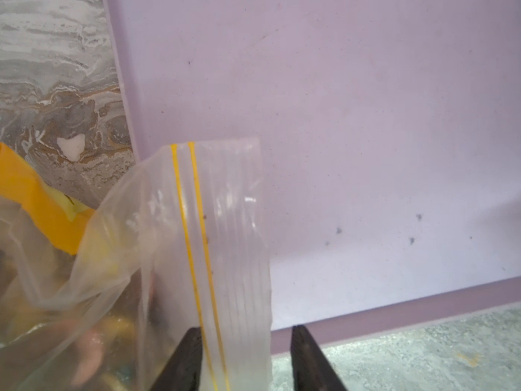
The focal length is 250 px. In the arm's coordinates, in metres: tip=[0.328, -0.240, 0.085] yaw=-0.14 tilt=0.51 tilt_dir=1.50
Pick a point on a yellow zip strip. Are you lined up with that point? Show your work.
Yellow zip strip: pixel (206, 351)
Spot straight below the gripper: (252, 281)
Error right in the image: about -0.017 m
Error up in the image: about -0.008 m
Image right, in the arm's axes = (cos(yaw), sin(yaw)) = (cos(-0.14), sin(-0.14)) = (0.990, -0.140)
Image up, in the arm's axes = (-sin(yaw), cos(yaw)) = (0.140, 0.990)
Move = error right * image right + error up * image up = -0.017 * (0.990, -0.140) + (-0.008) * (0.140, 0.990) = (-0.018, -0.006) m
Target = tip + move = (0.328, -0.240) + (-0.018, -0.006) = (0.310, -0.246) m
Length of the move = sqrt((-0.018)^2 + (-0.006)^2) = 0.019 m
Lined up (within 0.02 m)? 0.019 < 0.02, so yes
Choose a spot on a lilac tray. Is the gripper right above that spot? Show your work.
Lilac tray: pixel (405, 88)
Spot straight below the gripper: (252, 281)
Error right in the image: about 0.099 m
Error up in the image: about 0.116 m
Image right, in the arm's axes = (cos(yaw), sin(yaw)) = (cos(-0.14), sin(-0.14)) = (0.990, -0.140)
Image up, in the arm's axes = (-sin(yaw), cos(yaw)) = (0.140, 0.990)
Move = error right * image right + error up * image up = 0.099 * (0.990, -0.140) + 0.116 * (0.140, 0.990) = (0.114, 0.101) m
Target = tip + move = (0.328, -0.240) + (0.114, 0.101) = (0.442, -0.139) m
Length of the move = sqrt(0.114^2 + 0.101^2) = 0.152 m
Lined up (within 0.02 m)? 0.152 >= 0.02, so no
